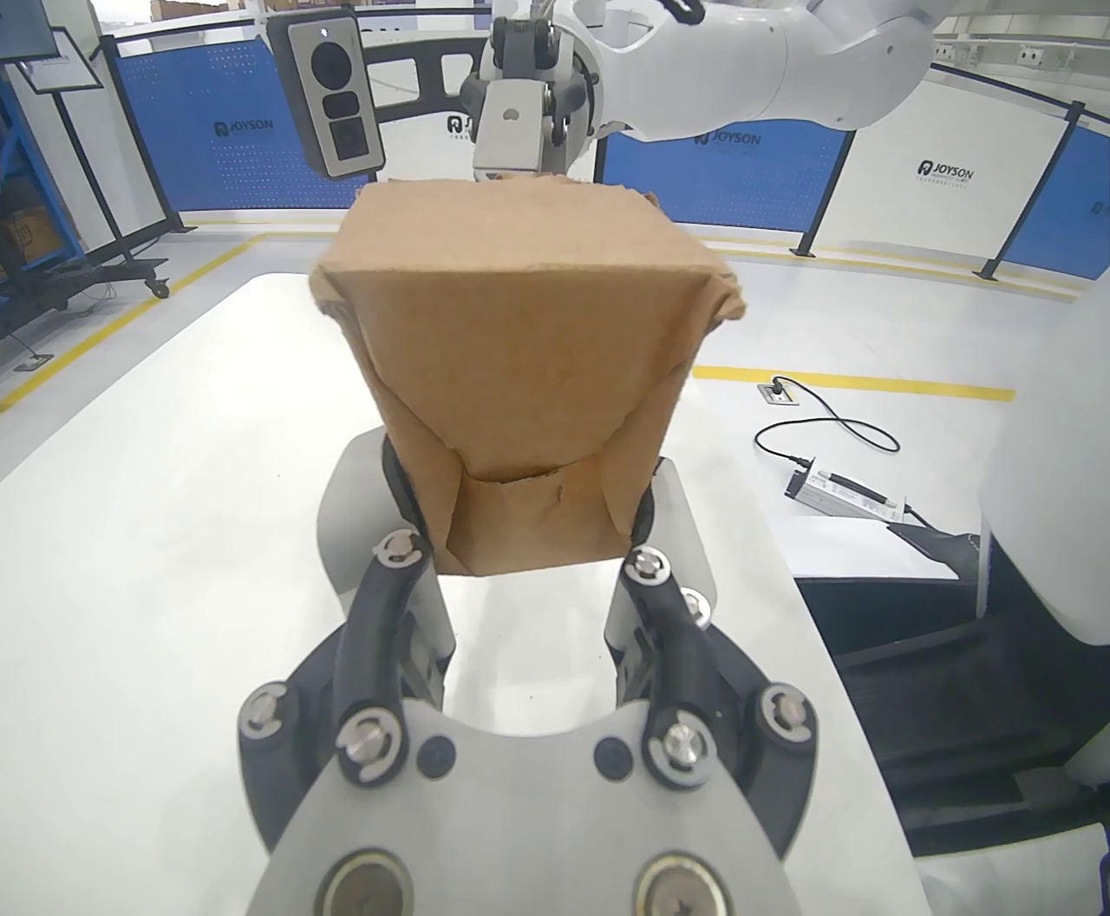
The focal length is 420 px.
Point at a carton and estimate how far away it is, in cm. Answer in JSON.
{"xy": [522, 331], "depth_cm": 6.7}
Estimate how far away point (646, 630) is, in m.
0.08
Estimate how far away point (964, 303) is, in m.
2.32
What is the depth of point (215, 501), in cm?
29.3
